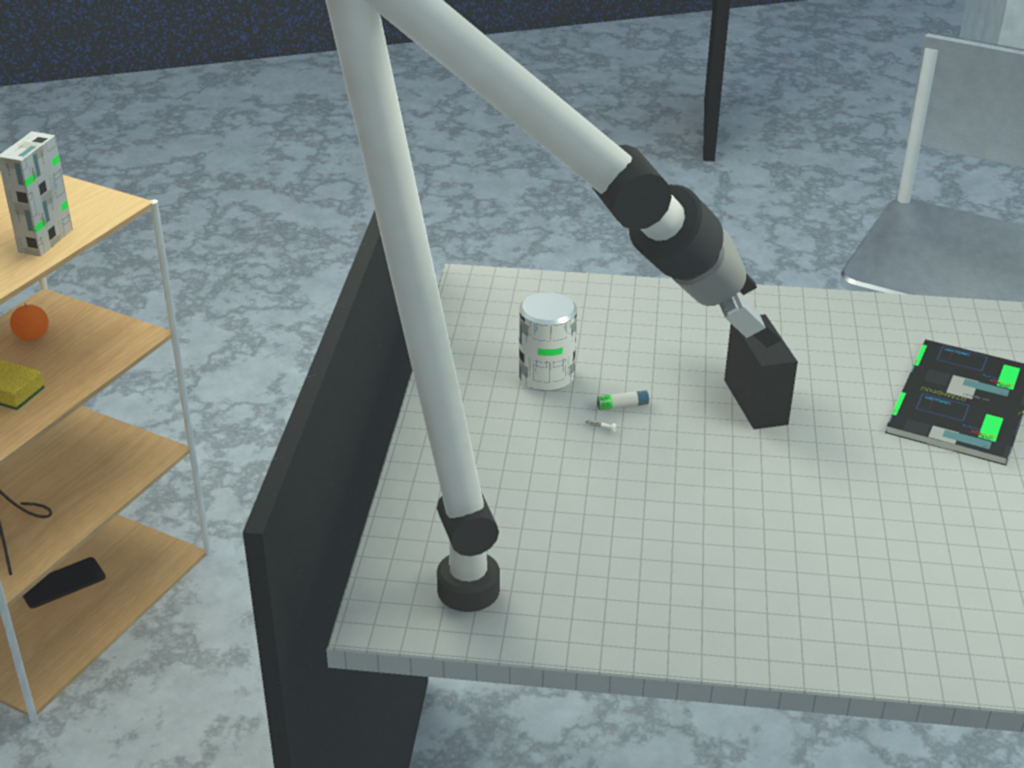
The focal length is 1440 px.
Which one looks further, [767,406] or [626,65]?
[626,65]

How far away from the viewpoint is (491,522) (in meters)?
1.47

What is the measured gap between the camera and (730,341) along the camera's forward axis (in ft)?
6.05

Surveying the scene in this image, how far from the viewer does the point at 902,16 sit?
5422 millimetres

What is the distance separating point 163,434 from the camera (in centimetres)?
327.4

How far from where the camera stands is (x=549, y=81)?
4.91 meters

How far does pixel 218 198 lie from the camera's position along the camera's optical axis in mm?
4201

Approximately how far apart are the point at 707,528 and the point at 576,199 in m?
2.66

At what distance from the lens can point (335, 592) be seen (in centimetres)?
176.1

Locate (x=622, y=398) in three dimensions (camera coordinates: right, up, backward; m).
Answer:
(0.140, -0.018, -1.827)

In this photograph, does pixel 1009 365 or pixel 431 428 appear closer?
pixel 431 428

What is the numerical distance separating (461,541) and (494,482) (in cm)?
24.4

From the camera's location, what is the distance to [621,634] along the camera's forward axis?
1509 mm

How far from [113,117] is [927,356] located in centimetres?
339.5

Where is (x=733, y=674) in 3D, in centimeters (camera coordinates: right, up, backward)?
(22.6, -29.6, -146.4)

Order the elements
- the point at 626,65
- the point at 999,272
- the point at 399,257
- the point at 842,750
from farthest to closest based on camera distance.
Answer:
the point at 626,65, the point at 999,272, the point at 842,750, the point at 399,257

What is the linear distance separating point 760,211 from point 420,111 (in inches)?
47.96

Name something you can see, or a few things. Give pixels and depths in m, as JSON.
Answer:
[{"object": "can", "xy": [547, 341], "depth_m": 1.817}, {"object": "battery", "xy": [622, 400], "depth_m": 1.826}]
